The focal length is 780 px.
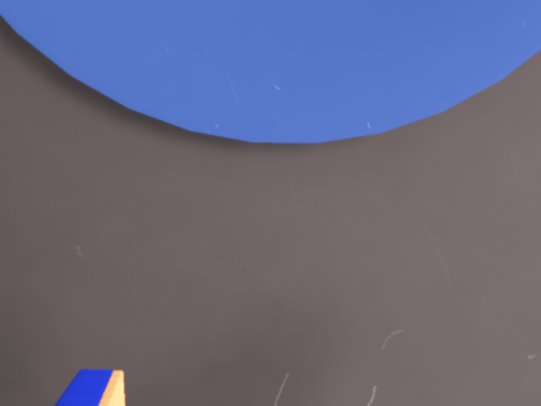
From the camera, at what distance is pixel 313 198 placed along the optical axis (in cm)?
27.7

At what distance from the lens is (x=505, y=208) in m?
0.27

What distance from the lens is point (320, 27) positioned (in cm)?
25.0

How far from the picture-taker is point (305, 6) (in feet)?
0.82

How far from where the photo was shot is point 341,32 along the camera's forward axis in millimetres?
249
